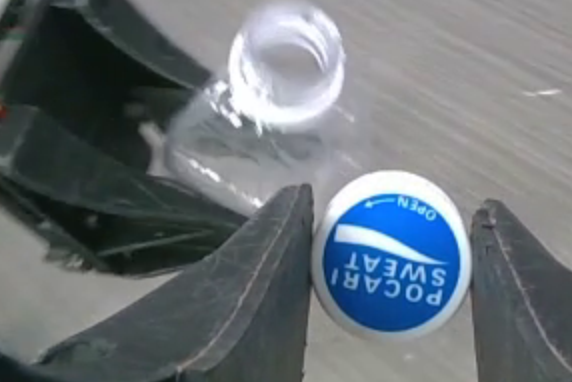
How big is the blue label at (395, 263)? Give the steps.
Physical size ~ 2.4 cm
Edge pixels: (323, 263), (461, 263)
Apparent size = 461 - 323 = 138 px
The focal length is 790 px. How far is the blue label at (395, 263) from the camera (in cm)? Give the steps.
Distance from the camera = focal length * physical size / apparent size = 790 * 2.4 / 138 = 13.7 cm
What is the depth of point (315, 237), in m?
0.14
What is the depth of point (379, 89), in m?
0.57
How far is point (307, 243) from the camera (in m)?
0.13
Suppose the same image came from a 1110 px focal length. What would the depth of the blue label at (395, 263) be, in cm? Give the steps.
Distance from the camera = focal length * physical size / apparent size = 1110 * 2.4 / 138 = 19.3 cm
